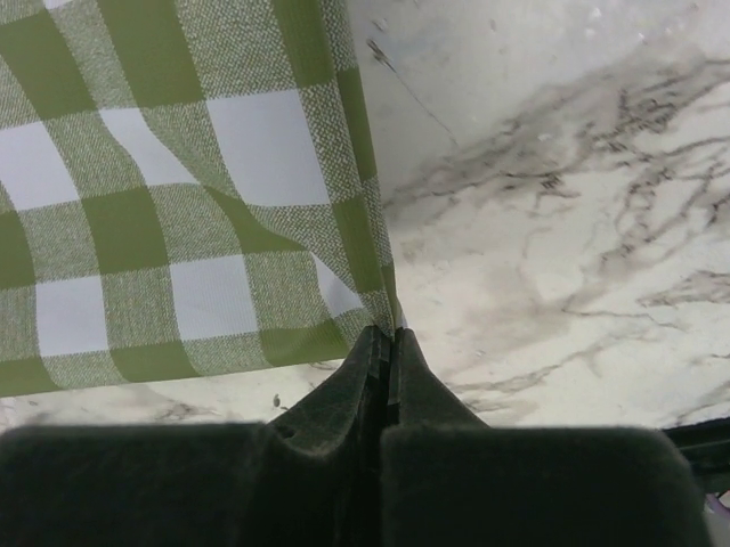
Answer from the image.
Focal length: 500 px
Comparing the surface at [476, 157] and the surface at [704, 299], the smaller distance from the camera belongs to the surface at [476, 157].
The surface at [511, 345] and the surface at [592, 66] sit about 12.8 centimeters from each other.
Going straight from the surface at [704, 299] to the surface at [24, 123] covers 25.4 centimeters.
The distance between the lens and the surface at [511, 345] is 22.6 centimeters.
